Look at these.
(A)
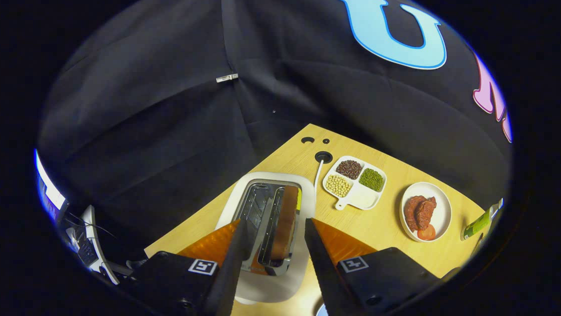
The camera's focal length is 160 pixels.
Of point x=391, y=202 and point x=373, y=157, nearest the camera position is point x=391, y=202.
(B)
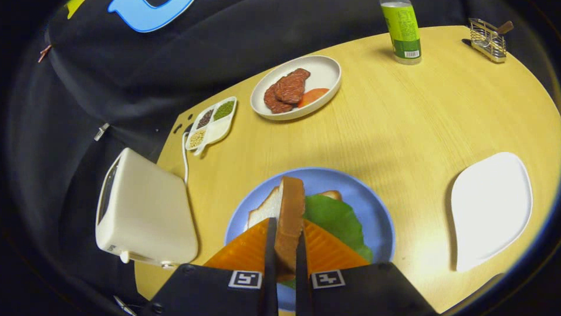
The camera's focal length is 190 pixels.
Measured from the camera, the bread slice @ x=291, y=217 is 0.121 meters away.
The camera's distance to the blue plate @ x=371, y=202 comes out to 0.183 meters.
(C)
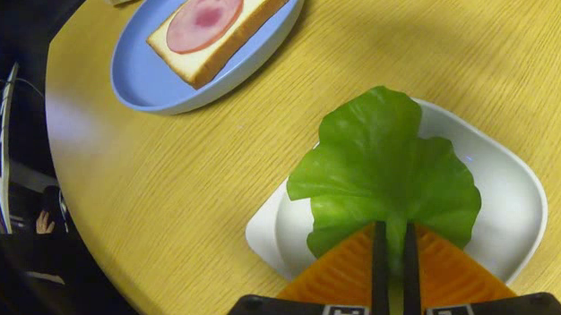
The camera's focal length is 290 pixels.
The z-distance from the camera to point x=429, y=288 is 0.082 meters.
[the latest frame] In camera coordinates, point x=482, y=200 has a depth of 0.133 meters.
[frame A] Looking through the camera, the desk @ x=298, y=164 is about 0.500 meters away.
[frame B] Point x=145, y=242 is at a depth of 0.187 meters.
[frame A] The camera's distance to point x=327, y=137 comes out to 0.600 meters.
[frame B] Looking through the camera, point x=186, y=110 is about 0.725 meters away.
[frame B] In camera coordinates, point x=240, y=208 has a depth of 0.239 meters.
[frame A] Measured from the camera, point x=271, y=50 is 0.538 meters away.
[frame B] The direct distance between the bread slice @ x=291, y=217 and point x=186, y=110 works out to 0.777 meters.
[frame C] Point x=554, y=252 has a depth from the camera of 0.110 meters.
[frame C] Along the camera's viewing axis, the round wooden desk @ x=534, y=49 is 0.142 meters out.
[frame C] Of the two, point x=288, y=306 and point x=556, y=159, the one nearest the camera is point x=288, y=306.
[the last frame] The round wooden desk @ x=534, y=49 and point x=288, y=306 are 0.241 meters apart.
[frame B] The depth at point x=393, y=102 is 0.258 meters.
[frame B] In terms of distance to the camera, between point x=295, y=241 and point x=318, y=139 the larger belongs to point x=318, y=139.
